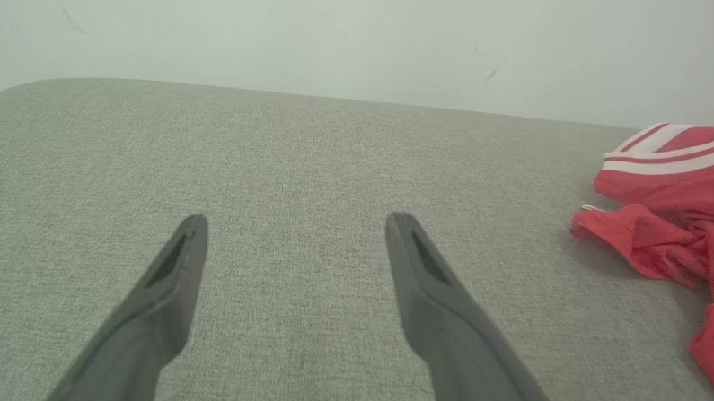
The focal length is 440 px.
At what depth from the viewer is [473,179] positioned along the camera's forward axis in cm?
33.4

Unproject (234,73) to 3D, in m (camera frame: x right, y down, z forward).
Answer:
(-0.171, -0.180, 0.600)

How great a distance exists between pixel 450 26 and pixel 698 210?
40.6 centimetres

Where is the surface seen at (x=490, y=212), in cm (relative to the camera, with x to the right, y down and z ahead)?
(8.7, 0.8, 30.3)

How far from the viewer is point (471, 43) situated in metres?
0.620

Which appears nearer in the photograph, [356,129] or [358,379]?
[358,379]

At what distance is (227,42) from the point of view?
579 mm

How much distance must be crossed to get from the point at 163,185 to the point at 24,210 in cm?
8.4

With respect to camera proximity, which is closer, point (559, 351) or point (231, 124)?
point (559, 351)

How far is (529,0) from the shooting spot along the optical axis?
59.9cm

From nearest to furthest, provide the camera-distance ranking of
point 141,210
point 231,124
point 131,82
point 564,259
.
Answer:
point 141,210 < point 564,259 < point 231,124 < point 131,82

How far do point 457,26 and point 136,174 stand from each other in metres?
0.480

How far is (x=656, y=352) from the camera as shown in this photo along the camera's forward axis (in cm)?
23.4

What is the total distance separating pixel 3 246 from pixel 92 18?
0.456 meters

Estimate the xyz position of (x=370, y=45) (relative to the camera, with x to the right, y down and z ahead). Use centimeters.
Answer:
(1.7, -21.0, 60.4)

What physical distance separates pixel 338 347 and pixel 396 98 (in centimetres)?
49.9

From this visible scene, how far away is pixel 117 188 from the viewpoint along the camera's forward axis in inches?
10.29

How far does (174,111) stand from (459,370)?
0.360 meters

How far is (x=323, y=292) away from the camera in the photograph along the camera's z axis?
223 millimetres

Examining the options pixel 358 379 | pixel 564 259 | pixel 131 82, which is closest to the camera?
pixel 358 379

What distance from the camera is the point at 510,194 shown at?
0.325 meters

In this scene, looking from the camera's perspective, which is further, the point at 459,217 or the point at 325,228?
the point at 459,217

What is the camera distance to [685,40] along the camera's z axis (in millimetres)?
648
